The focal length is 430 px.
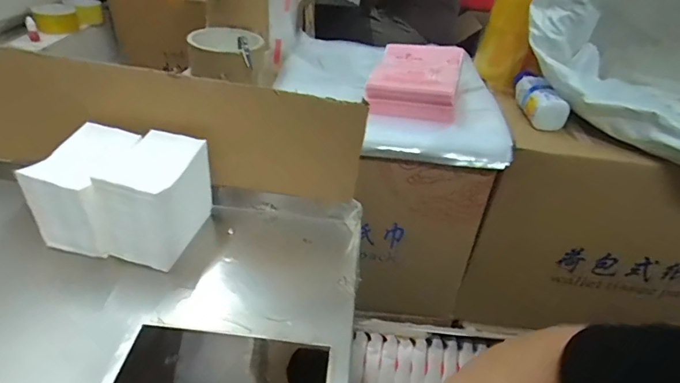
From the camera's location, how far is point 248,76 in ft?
1.840

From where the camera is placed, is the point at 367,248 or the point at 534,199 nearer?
the point at 534,199

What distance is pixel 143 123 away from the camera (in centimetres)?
46.5

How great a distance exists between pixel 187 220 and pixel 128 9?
92.7 centimetres

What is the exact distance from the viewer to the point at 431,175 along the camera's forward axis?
60.0 cm

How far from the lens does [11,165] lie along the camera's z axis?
514 millimetres

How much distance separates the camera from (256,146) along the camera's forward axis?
1.631ft

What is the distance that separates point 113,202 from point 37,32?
2.653ft

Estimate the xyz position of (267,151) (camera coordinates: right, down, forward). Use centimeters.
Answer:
(-8.5, -4.7, 50.2)

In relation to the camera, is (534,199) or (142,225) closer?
(142,225)

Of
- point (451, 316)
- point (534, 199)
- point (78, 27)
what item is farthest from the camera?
point (78, 27)

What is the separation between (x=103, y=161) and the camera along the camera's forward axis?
419 mm

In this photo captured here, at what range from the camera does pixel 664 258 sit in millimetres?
661

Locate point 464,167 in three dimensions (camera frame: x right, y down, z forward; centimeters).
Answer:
(17.0, -3.3, 57.8)

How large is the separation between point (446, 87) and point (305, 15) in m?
0.768

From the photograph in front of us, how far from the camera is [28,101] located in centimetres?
46.2

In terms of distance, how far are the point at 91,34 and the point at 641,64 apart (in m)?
1.209

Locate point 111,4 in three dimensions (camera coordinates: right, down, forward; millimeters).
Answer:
(-599, -490, 1116)

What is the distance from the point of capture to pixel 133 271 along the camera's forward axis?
445mm

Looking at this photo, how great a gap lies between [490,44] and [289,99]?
0.449 m

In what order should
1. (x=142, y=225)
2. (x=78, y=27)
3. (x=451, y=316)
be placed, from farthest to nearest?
(x=78, y=27) > (x=451, y=316) > (x=142, y=225)

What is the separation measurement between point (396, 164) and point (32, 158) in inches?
18.05

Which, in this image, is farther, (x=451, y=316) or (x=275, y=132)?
(x=451, y=316)
